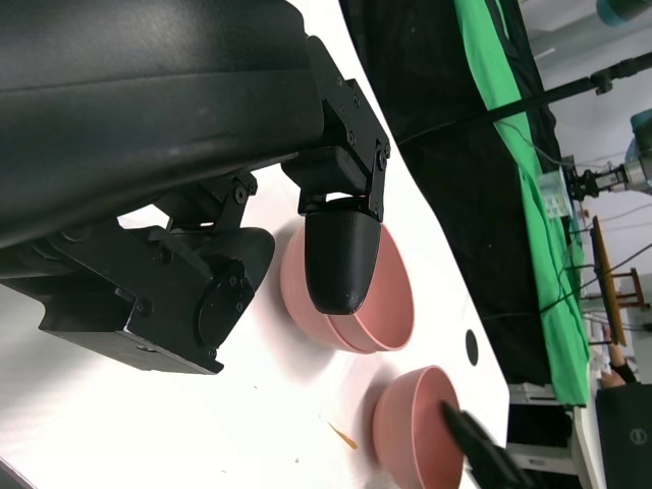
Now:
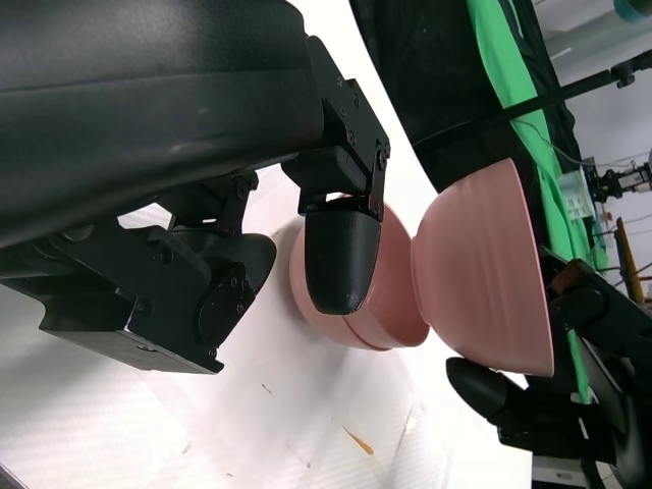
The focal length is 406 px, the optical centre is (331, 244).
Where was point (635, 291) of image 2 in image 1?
[607, 288]
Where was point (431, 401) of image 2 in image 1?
hidden
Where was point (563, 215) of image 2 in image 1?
[542, 214]
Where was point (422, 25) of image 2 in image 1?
[410, 25]
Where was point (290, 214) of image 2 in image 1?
[280, 219]
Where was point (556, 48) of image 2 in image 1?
[540, 47]
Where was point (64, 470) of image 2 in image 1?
[68, 472]
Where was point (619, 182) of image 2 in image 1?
[596, 182]
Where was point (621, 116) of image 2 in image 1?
[601, 117]
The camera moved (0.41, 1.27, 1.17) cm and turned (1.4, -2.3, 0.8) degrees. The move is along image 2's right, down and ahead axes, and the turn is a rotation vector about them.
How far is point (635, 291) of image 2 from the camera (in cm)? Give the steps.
Same point in image 1: (607, 288)
Lens distortion: small
Corrected for the turn = (607, 288) rotated by (-1.4, 2.3, -0.8) degrees = (633, 295)
Disparity in y = 295 - 291 = 4 px, too small to triangulate
Depth ~ 101.6 cm
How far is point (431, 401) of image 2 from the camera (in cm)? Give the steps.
Same point in image 1: hidden, so can't triangulate
Depth ~ 43.9 cm
